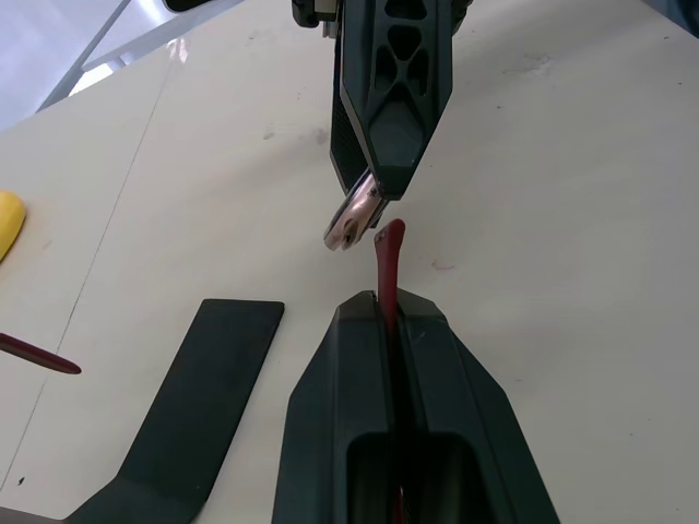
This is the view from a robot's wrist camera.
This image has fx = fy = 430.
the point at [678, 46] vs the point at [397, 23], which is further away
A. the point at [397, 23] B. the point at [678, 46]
B.
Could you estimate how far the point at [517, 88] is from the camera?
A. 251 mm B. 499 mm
A.
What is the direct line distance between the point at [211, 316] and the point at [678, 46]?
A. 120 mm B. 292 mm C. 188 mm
B.
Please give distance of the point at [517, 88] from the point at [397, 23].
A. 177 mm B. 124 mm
A.
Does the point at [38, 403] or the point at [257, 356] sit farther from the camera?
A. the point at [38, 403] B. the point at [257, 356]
A.
